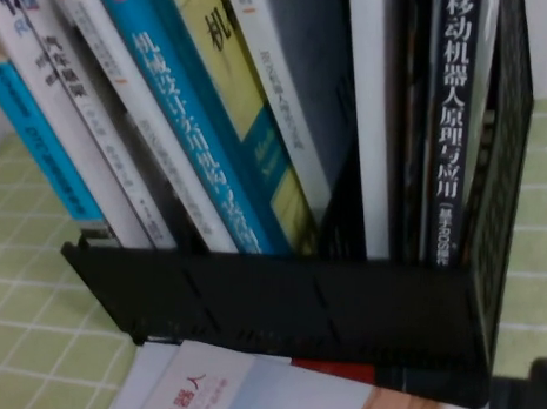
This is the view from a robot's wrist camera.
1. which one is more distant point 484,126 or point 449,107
point 484,126
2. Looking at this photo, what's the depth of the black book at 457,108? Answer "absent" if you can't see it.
about 28.3 cm
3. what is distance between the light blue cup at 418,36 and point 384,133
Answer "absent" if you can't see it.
absent
